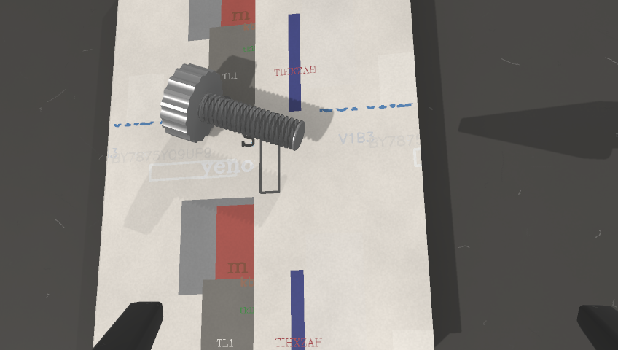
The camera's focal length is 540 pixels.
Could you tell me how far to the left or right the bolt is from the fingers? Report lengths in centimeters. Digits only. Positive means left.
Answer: 4.5
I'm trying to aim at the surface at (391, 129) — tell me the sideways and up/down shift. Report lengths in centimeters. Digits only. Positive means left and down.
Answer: -2.0, -0.3
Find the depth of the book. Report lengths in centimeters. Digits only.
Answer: 21.1
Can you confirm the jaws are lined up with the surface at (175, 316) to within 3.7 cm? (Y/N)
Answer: N.
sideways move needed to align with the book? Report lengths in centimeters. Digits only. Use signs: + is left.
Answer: 3.0
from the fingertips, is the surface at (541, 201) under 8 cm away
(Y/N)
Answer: N.
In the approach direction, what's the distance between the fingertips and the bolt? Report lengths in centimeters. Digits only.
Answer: 11.6
